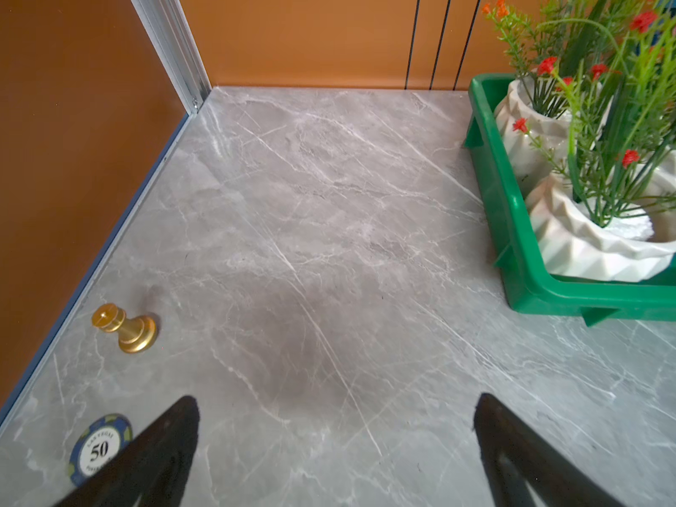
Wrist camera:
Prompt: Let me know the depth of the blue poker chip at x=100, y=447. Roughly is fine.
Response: roughly 0.20 meters

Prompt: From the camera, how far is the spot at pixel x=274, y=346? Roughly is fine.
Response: roughly 0.23 meters

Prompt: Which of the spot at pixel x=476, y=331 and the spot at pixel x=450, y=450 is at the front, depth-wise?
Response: the spot at pixel x=450, y=450

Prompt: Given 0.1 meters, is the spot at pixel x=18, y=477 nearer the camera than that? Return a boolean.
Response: false

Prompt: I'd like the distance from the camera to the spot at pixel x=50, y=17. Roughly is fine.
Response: roughly 0.26 meters

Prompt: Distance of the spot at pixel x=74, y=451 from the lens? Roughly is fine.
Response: roughly 0.20 meters

